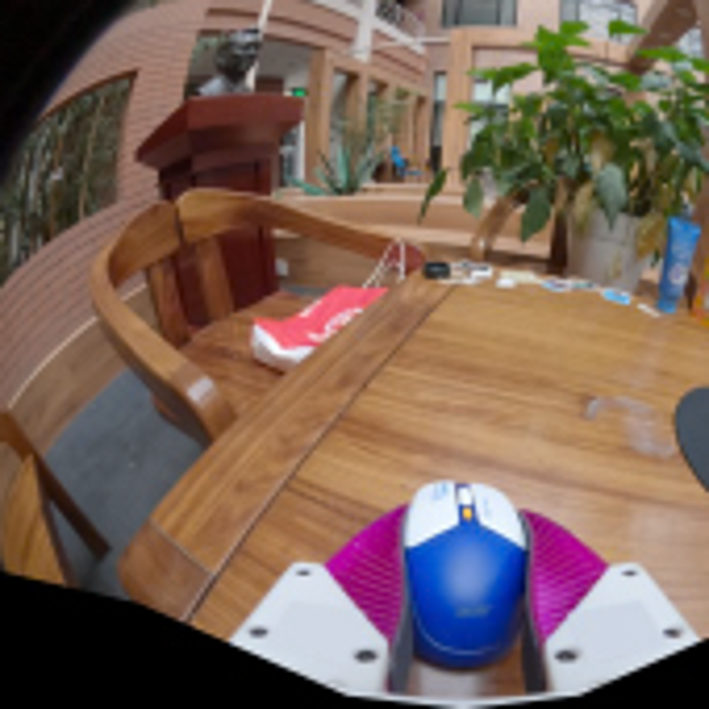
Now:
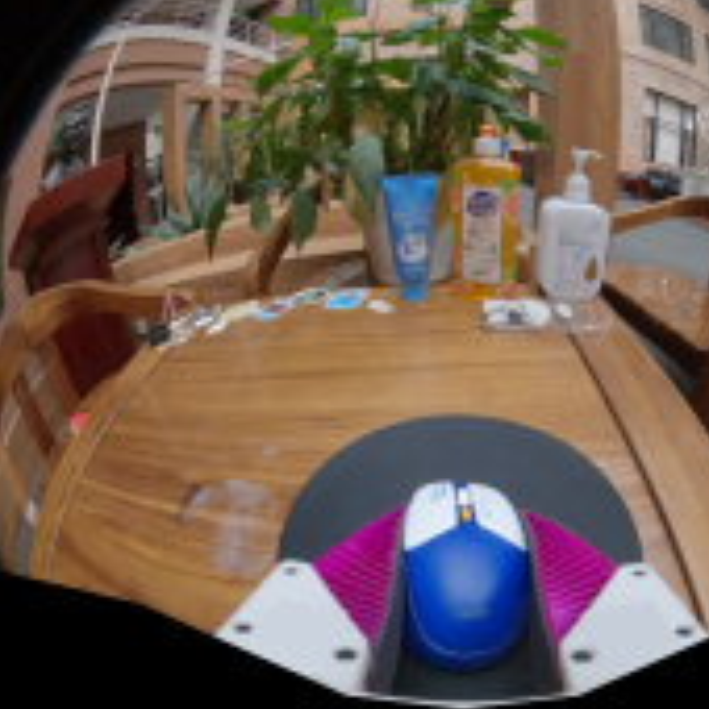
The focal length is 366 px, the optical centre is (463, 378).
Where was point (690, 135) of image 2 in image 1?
out of view
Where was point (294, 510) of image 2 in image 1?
[677, 420]
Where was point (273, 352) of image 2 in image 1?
[586, 318]
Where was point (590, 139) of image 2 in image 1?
out of view
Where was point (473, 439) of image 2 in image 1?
out of view
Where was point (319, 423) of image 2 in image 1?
[659, 374]
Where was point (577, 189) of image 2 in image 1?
out of view
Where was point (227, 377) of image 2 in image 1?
[557, 325]
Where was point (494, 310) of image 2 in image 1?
out of view
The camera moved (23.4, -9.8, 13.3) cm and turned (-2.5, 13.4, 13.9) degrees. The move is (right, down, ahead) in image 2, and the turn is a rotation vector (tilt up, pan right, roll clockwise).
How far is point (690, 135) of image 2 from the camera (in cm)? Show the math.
In image 1: out of view, so can't triangulate
Depth ≈ 477.7 cm
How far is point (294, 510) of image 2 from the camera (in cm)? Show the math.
In image 1: (677, 420)
Lens distortion: too large to triangulate
Depth ≈ 20.1 cm
